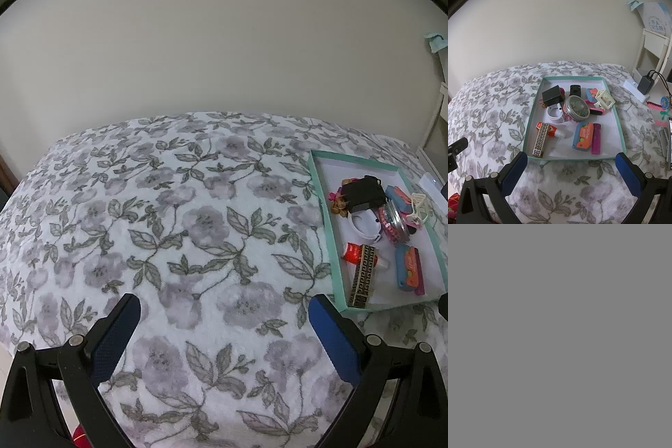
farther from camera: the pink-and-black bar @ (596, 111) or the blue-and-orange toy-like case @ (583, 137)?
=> pink-and-black bar
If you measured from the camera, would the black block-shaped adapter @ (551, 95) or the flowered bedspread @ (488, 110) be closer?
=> black block-shaped adapter
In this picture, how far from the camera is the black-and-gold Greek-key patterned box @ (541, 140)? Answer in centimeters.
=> 22.7
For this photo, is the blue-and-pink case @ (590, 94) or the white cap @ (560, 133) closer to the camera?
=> white cap
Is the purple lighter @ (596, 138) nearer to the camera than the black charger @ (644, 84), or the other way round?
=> purple lighter
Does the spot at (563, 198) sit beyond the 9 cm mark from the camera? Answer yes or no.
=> Yes.
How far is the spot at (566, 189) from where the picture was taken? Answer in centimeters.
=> 17.5
